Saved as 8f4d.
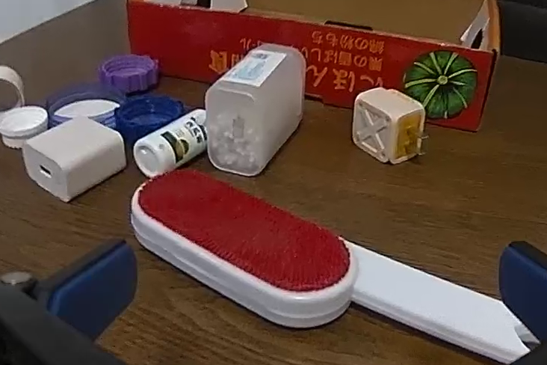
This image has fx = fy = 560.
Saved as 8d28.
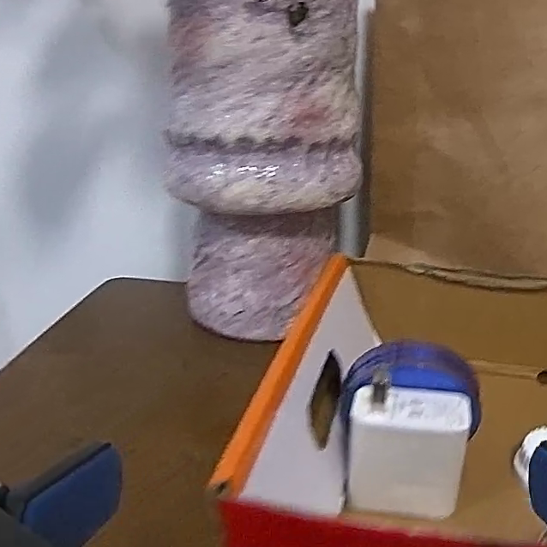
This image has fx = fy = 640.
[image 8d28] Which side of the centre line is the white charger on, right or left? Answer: right
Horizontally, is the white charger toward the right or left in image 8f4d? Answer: left
